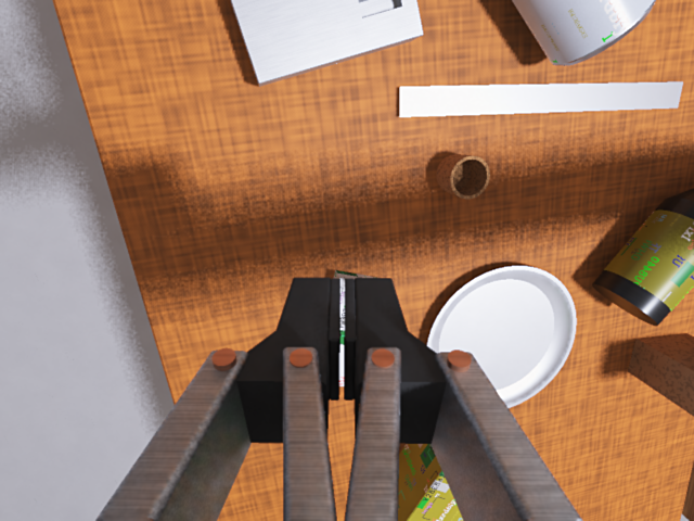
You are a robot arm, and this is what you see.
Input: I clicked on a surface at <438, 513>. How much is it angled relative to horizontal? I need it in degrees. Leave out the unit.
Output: 0
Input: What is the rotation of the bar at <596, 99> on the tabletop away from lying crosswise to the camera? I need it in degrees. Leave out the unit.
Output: 2
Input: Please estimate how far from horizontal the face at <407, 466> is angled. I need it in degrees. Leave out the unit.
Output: 90
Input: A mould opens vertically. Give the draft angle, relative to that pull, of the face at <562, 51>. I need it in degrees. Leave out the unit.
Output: 9
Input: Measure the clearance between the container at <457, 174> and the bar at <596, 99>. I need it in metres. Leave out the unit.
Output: 0.03
